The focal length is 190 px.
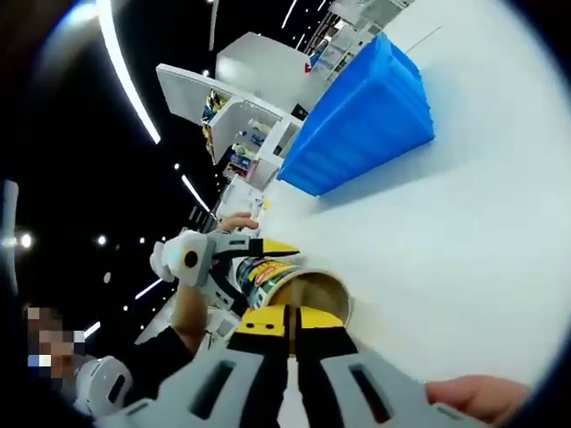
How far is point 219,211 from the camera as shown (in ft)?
3.688

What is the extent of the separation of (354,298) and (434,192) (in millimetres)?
101

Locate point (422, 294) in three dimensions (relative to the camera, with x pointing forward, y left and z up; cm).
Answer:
(8.2, -7.3, -4.6)

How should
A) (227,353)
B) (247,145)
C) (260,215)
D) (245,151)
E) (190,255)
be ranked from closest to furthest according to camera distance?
(227,353) → (190,255) → (260,215) → (245,151) → (247,145)

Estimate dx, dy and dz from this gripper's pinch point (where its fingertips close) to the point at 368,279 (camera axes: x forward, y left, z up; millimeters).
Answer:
(2, -45, 6)

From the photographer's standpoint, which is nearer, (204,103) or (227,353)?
(227,353)

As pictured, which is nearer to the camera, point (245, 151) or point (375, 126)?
point (375, 126)

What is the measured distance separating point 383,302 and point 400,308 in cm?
1.6

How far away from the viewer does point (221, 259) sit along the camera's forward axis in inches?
10.68

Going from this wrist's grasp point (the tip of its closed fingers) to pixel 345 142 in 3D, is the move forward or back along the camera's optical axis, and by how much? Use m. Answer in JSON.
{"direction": "forward", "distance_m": 0.038}

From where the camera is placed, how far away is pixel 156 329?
4.330 m

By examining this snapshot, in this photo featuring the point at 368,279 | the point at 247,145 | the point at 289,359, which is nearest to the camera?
the point at 368,279

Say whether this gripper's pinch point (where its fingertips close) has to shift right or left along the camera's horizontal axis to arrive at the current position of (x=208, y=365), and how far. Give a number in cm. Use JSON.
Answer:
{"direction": "left", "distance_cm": 4.2}

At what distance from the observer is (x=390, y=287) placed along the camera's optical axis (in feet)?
0.354

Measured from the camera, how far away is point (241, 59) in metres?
2.156

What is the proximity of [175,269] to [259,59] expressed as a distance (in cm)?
336.1

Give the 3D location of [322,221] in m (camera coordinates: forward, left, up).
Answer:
(0.256, -0.038, -0.009)

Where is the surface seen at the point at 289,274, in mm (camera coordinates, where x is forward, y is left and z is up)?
(118, 3, -39)

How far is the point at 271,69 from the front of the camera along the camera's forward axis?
230.3 centimetres

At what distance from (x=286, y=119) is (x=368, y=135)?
1162mm

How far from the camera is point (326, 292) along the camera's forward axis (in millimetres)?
124

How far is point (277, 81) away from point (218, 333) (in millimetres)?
3327

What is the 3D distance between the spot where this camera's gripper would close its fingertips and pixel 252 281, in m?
0.056

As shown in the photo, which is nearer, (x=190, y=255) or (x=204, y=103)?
(x=190, y=255)

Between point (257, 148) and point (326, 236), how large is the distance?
1420mm

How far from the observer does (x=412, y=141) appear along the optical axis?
13.0 cm

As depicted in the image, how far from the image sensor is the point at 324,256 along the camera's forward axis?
0.209m
